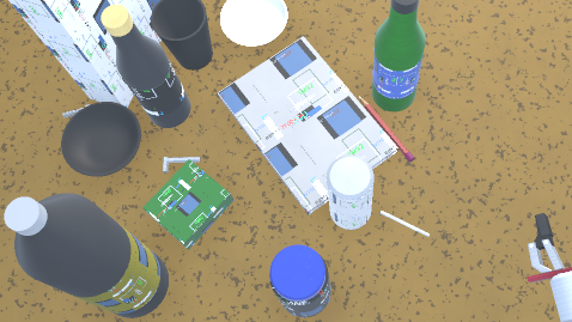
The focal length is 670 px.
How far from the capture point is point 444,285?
0.820 metres

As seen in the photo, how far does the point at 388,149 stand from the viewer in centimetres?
87.5

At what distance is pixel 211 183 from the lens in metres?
0.864

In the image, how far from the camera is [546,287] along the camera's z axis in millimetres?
807

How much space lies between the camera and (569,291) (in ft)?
2.175

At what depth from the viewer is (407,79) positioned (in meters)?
0.826

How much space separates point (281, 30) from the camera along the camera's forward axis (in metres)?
0.947

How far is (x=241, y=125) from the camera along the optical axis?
91.4 centimetres

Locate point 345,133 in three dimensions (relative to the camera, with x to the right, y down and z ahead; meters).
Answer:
(0.079, -0.036, 0.889)

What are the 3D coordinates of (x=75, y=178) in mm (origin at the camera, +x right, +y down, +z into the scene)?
(-284, 24, 918)

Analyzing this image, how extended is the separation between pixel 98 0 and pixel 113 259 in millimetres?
318
